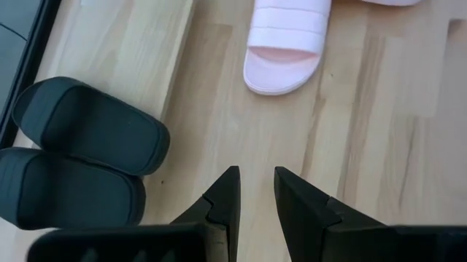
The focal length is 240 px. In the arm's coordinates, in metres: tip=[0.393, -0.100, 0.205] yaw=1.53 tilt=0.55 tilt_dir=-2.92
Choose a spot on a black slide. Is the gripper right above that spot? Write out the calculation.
Black slide: at (75, 120)
Going straight down, the gripper lands at: (268, 175)
Gap right in the picture ≈ -0.237 m
Gap up in the picture ≈ 0.068 m
Picture right, in the arm's axes = (cos(yaw), sin(yaw)) = (cos(1.53), sin(1.53)) = (0.041, 0.999)
Picture up, in the arm's axes = (-sin(yaw), cos(yaw)) = (-0.999, 0.041)
Move = gap right × picture right + gap up × picture up = -0.237 × (0.041, 0.999) + 0.068 × (-0.999, 0.041) = (-0.078, -0.234) m
New position = tip + move = (0.393, -0.100) + (-0.078, -0.234) = (0.315, -0.334) m
Distance to move = √((-0.078)² + (-0.234)²) = 0.247 m
Lined up (within 0.02 m)? 0.247 ≥ 0.02, so no
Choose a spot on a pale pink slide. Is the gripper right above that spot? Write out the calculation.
Pale pink slide: at (289, 21)
Going straight down, the gripper lands at: (268, 175)
Gap right in the picture ≈ 0.032 m
Gap up in the picture ≈ 0.188 m
Picture right, in the arm's axes = (cos(yaw), sin(yaw)) = (cos(1.53), sin(1.53)) = (0.041, 0.999)
Picture up, in the arm's axes = (-sin(yaw), cos(yaw)) = (-0.999, 0.041)
Move = gap right × picture right + gap up × picture up = 0.032 × (0.041, 0.999) + 0.188 × (-0.999, 0.041) = (-0.186, 0.040) m
New position = tip + move = (0.393, -0.100) + (-0.186, 0.040) = (0.207, -0.060) m
Distance to move = √((-0.186)² + 0.040²) = 0.190 m
Lined up (within 0.02 m)? 0.190 ≥ 0.02, so no
